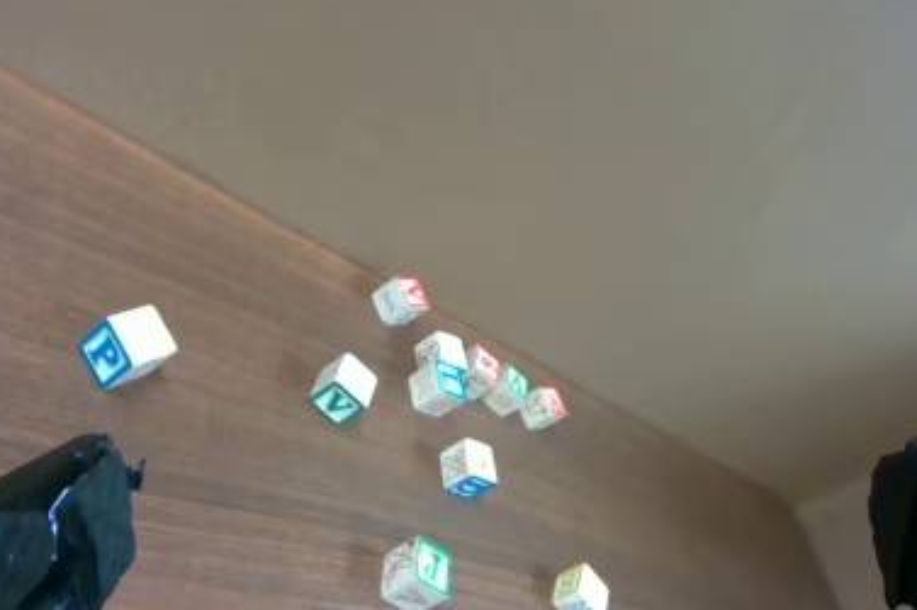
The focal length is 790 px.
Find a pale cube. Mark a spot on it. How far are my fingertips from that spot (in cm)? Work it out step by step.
Where the fingertips would meet: pixel (510, 476), depth ≈ 9.5 cm
Pale cube: pixel (130, 343), depth ≈ 40.4 cm
Ahead = object depth - fingertip depth = 40.4 - 9.5 = 30.9 cm
Right of the fingertips ≈ -19.9 cm
Down from the fingertips ≈ 4.2 cm
Total distance = √(ahead² + right² + down²) = √(30.9² + (-19.9)² + 4.2²) = 37.0 cm
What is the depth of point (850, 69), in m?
0.60
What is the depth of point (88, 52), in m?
0.48
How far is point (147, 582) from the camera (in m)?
0.37
